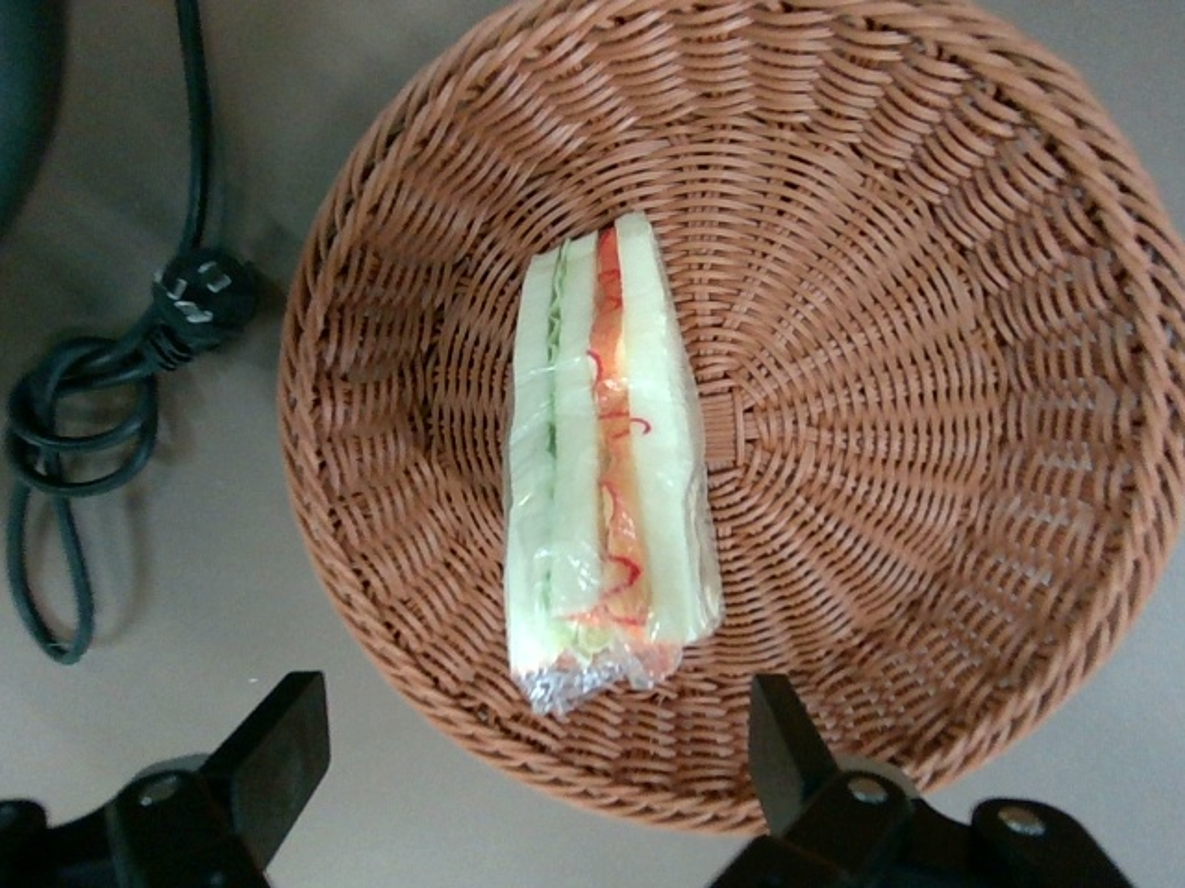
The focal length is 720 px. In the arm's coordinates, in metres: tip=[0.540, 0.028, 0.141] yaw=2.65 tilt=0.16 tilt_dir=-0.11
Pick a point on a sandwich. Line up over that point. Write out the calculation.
Sandwich: pixel (608, 463)
Spot straight below the gripper: (556, 652)
Error right in the picture ≈ 0.009 m
Error up in the picture ≈ 0.040 m
Picture right, in the arm's axes = (cos(yaw), sin(yaw)) = (cos(2.65), sin(2.65)) = (-0.882, 0.472)
Picture up, in the arm's axes = (-sin(yaw), cos(yaw)) = (-0.472, -0.882)
Move = error right · picture right + error up · picture up = 0.009 · (-0.882, 0.472) + 0.040 · (-0.472, -0.882) = (-0.027, -0.031) m
New position = tip + move = (0.540, 0.028) + (-0.027, -0.031) = (0.513, -0.003) m
Length of the move = √((-0.027)² + (-0.031)²) = 0.041 m
Lined up before moving (within 0.02 m)? 0.041 ≥ 0.02, so no
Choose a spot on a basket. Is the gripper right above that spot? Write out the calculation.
Basket: pixel (963, 258)
Spot straight below the gripper: (556, 652)
Error right in the picture ≈ 0.125 m
Error up in the picture ≈ 0.097 m
Picture right, in the arm's axes = (cos(yaw), sin(yaw)) = (cos(2.65), sin(2.65)) = (-0.882, 0.472)
Picture up, in the arm's axes = (-sin(yaw), cos(yaw)) = (-0.472, -0.882)
Move = error right · picture right + error up · picture up = 0.125 · (-0.882, 0.472) + 0.097 · (-0.472, -0.882) = (-0.156, -0.027) m
New position = tip + move = (0.540, 0.028) + (-0.156, -0.027) = (0.384, 0.001) m
Length of the move = √((-0.156)² + (-0.027)²) = 0.158 m
Lined up (within 0.02 m)? 0.158 ≥ 0.02, so no
